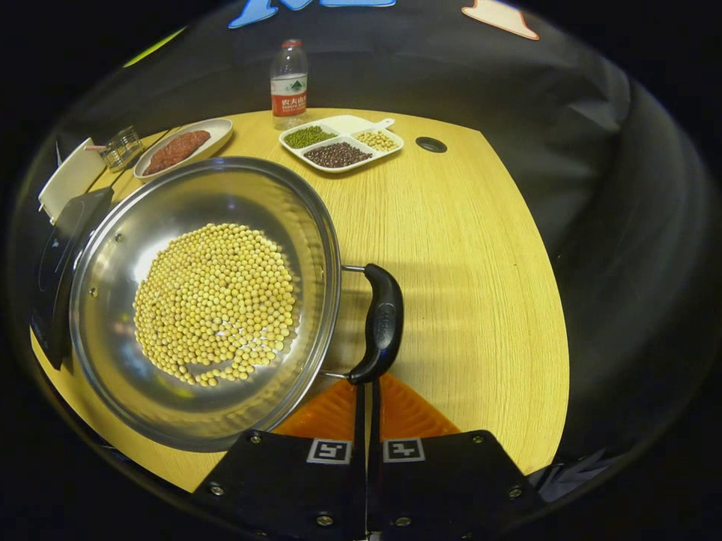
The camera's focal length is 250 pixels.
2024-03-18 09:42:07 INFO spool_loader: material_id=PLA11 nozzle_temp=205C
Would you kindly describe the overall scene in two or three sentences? A wide-angle view shows a light wooden table with a large metal pan holding many round, yellowish beans. Behind it are a bottle, a white divided dish with different beans, and a plate of reddish food, with dark fabric around the table. The gripper's black and orange parts are visible at the bottom.
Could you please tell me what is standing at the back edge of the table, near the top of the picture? A plastic water bottle
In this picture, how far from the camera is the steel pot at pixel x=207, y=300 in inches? 7.0 inches
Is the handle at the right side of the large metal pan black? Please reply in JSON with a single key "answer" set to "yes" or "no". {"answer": "yes"}
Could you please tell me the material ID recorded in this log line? PLA11
